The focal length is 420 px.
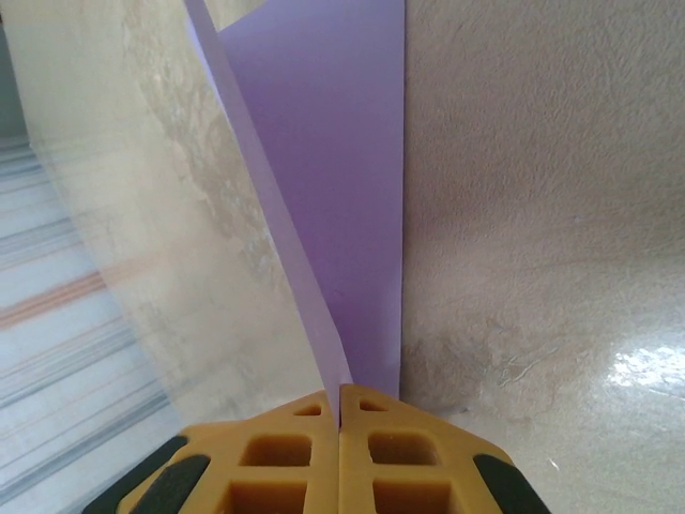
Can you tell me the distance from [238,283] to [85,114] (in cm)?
23.8

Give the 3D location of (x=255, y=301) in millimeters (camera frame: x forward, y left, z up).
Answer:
(250, 50, -28)

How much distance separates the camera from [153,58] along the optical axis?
0.22 m

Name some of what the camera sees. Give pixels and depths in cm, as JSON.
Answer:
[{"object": "paper", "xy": [343, 160], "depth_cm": 13.8}]

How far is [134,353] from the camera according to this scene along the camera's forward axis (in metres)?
0.67

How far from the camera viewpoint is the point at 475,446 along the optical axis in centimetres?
6.6

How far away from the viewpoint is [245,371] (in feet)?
1.04

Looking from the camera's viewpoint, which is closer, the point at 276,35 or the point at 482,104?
the point at 482,104

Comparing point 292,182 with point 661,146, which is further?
point 292,182

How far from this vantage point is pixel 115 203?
409 millimetres

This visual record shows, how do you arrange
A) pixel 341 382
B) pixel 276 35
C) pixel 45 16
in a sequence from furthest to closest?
pixel 45 16
pixel 276 35
pixel 341 382

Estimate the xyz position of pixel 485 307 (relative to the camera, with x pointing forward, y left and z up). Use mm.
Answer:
(126, -44, -16)

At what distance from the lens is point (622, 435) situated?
4.30 inches

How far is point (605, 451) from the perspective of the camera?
11.5cm

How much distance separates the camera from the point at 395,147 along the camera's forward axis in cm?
12.6

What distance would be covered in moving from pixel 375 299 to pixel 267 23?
4.05 inches

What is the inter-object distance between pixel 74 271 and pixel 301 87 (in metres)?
0.67

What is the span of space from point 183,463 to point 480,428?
118 millimetres
